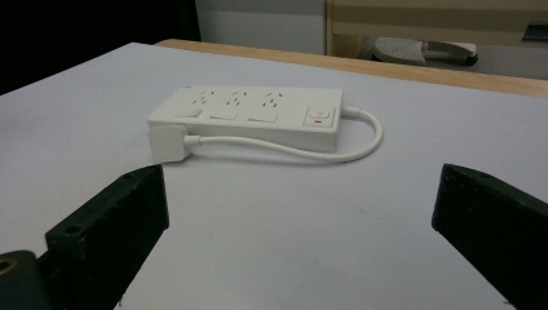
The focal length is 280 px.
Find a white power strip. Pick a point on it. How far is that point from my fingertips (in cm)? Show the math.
Where the fingertips would meet: at (295, 171), depth ≈ 11.2 cm
White power strip: at (288, 118), depth ≈ 28.6 cm
Forward = object depth − fingertip depth = 28.6 − 11.2 = 17.4 cm
Right of the fingertips ≈ 0.7 cm
Down from the fingertips ≈ -4.4 cm
Distance = √(forward² + right² + down²) = √(17.4² + 0.7² + (-4.4)²) = 18.0 cm
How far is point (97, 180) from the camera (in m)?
0.280
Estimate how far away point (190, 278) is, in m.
0.189
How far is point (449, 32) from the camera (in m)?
1.238
